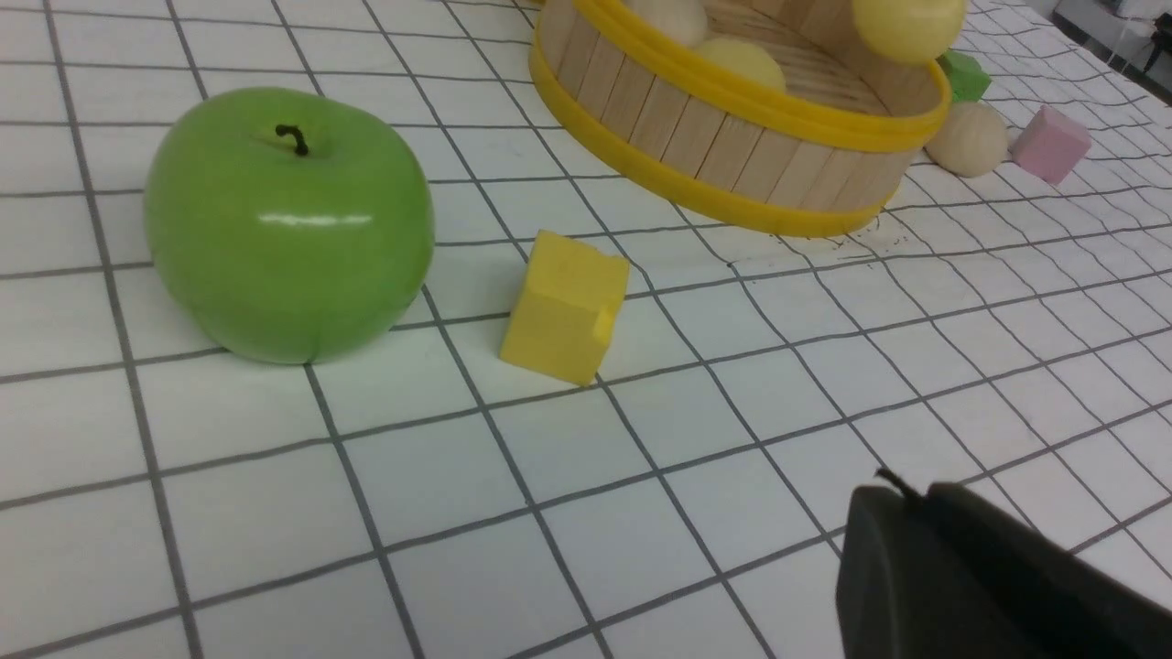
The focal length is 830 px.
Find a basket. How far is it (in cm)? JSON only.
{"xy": [783, 163], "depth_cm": 36.8}
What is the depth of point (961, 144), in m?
0.507
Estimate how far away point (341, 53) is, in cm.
38.2
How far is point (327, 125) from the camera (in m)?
0.233
